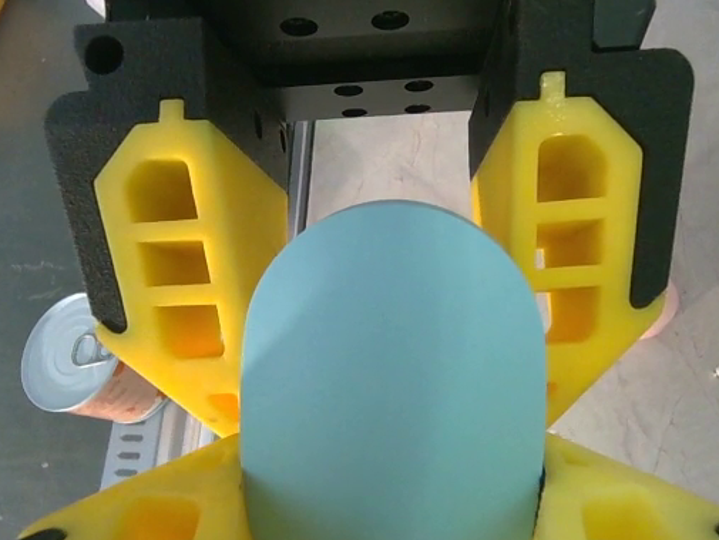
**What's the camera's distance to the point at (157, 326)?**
9.2 cm

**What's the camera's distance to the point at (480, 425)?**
6.9 cm

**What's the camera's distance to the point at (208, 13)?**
9.2 cm

